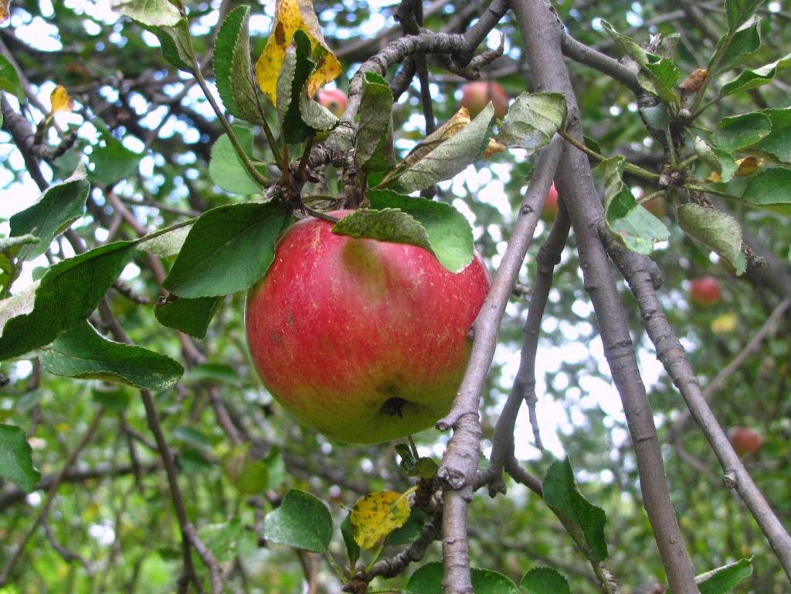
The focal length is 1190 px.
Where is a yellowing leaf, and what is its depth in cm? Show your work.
Position in the image: (439, 136)
Edge pixels: (403, 164), (469, 112)
Apparent span = √((469 − 403)² + (164 − 112)²) = 84 px
Physical span ≈ 2.7 cm
Depth = focal length × physical span / apparent span = 1190 × 2.7 / 84 = 38.2 cm
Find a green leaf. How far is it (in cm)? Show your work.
Position in the image: (108, 360)
Edge pixels: (45, 347), (181, 373)
Apparent span = √((181 − 45)² + (373 − 347)²) = 138 px
Physical span ≈ 4.4 cm
Depth = focal length × physical span / apparent span = 1190 × 4.4 / 138 = 37.9 cm
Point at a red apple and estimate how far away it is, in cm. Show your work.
Position in the image: (361, 332)
Edge pixels: (248, 301), (466, 360)
Apparent span = √((466 − 248)² + (360 − 301)²) = 226 px
Physical span ≈ 7.2 cm
Depth = focal length × physical span / apparent span = 1190 × 7.2 / 226 = 37.9 cm
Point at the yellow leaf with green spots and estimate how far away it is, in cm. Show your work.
Position in the image: (378, 517)
Edge pixels: (354, 537), (404, 495)
Apparent span = √((404 − 354)² + (537 − 495)²) = 65 px
Physical span ≈ 2.1 cm
Depth = focal length × physical span / apparent span = 1190 × 2.1 / 65 = 38.4 cm
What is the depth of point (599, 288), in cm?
38.9
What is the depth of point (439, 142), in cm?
38.1
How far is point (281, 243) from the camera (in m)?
0.397
